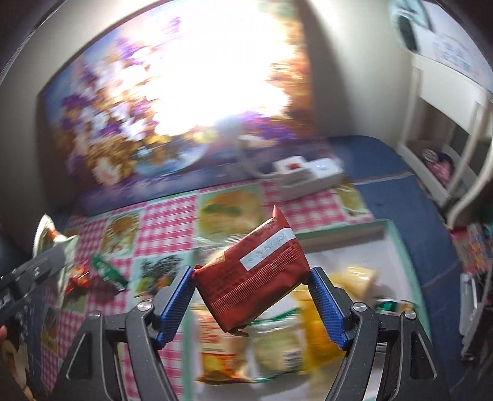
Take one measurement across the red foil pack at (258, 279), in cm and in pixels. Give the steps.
True span ≈ 4.0 cm
Opposite edges: (232, 245), (275, 302)
Apparent span = sqrt((275 - 232)^2 + (302 - 245)^2) = 71 px
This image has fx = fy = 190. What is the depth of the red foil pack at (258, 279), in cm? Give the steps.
Distance = focal length * true span / apparent span = 190 * 4.0 / 71 = 10.7 cm
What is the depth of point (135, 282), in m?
0.260
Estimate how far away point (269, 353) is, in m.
0.162
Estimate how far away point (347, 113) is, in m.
0.375
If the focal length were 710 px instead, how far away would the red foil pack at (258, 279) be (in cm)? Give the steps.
Distance = focal length * true span / apparent span = 710 * 4.0 / 71 = 40.0 cm
